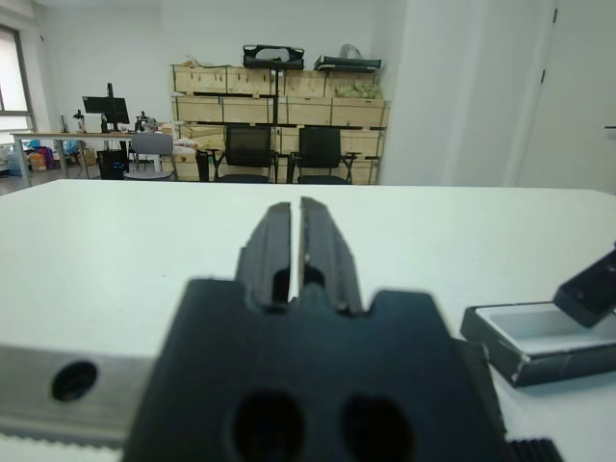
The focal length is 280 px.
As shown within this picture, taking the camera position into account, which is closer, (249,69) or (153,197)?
(153,197)

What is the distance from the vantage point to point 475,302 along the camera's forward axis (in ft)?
0.796

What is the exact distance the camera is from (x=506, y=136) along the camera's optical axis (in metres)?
2.503

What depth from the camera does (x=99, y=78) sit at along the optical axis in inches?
152.53

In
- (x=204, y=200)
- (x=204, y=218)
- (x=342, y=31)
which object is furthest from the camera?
(x=342, y=31)

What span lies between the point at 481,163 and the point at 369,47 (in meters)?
1.817

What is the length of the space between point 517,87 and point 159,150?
3357mm

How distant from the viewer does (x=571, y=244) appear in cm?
37.5

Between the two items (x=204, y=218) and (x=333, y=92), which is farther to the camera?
(x=333, y=92)

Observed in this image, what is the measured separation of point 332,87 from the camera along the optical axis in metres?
2.909

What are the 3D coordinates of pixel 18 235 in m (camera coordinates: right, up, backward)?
(-0.367, -0.003, -0.371)

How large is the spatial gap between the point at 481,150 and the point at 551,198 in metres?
2.323

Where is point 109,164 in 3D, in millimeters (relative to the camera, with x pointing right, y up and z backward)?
(-2229, 832, -3416)

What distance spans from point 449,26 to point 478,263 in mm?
2959

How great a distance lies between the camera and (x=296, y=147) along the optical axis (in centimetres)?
295.2

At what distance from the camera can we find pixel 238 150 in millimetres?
2832

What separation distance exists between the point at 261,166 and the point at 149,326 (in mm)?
2816

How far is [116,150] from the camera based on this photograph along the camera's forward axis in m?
3.412

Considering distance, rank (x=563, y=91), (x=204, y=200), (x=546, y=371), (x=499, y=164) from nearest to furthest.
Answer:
1. (x=546, y=371)
2. (x=204, y=200)
3. (x=563, y=91)
4. (x=499, y=164)

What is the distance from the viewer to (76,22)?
3.709 metres

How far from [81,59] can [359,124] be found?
3.940 metres

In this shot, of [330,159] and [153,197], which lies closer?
[153,197]

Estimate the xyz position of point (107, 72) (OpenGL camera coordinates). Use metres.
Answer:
(-2.559, 2.202, -3.850)
